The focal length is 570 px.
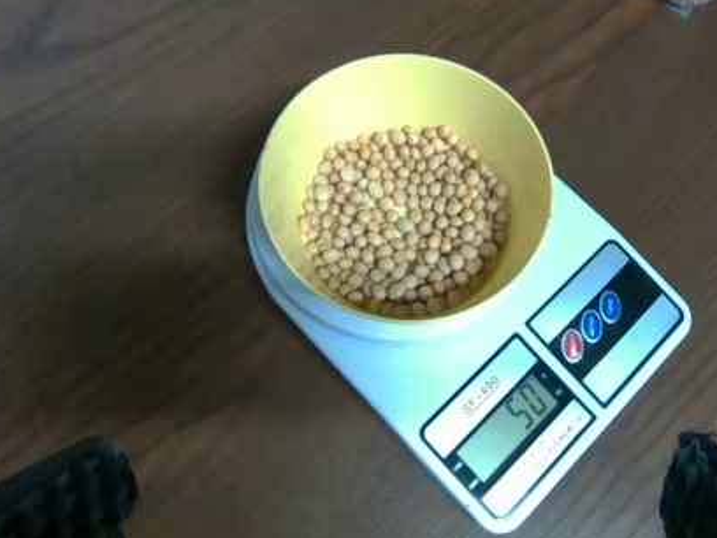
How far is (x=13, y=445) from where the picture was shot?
11.11 inches

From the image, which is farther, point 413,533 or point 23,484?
point 413,533

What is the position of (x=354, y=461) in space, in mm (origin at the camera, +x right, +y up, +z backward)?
(-1, -93, -275)

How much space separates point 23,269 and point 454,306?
22.6cm

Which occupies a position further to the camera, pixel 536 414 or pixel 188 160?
pixel 188 160

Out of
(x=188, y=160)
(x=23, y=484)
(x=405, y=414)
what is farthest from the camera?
(x=188, y=160)

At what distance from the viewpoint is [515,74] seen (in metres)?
0.349

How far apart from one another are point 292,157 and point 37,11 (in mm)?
231

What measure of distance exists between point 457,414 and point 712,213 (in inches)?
7.73

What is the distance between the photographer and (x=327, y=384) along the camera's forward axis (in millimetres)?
288

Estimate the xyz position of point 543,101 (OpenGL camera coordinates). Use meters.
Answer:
(0.114, 0.103, -0.342)

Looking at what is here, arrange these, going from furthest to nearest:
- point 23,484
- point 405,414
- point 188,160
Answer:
point 188,160, point 405,414, point 23,484

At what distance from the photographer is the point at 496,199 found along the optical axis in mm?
271

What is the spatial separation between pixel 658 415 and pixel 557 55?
226mm

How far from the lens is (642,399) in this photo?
0.920ft

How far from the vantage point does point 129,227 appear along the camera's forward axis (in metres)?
0.319

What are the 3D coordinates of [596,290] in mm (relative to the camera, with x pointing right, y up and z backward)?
(122, -11, -282)

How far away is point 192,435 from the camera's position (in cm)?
28.2

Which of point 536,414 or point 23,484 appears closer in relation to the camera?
point 23,484

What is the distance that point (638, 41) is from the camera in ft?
1.173

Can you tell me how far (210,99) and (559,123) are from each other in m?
0.210

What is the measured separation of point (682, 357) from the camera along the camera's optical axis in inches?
11.33

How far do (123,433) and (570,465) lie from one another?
21.3cm
